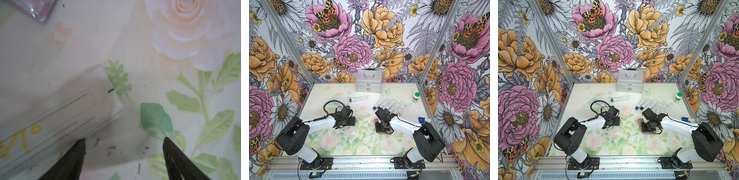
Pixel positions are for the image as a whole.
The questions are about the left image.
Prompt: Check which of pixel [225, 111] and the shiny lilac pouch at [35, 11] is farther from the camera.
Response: Looks like pixel [225, 111].

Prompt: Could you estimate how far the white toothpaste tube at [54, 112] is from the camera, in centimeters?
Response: I'd estimate 9.5 cm.

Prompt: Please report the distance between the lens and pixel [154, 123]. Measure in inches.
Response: Roughly 4.1 in.

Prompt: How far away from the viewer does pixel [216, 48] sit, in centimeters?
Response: Estimated at 10.6 cm.

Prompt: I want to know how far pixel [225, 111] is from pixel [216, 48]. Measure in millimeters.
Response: Looks like 69 mm.

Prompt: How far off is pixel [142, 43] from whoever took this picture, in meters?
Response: Roughly 0.099 m.

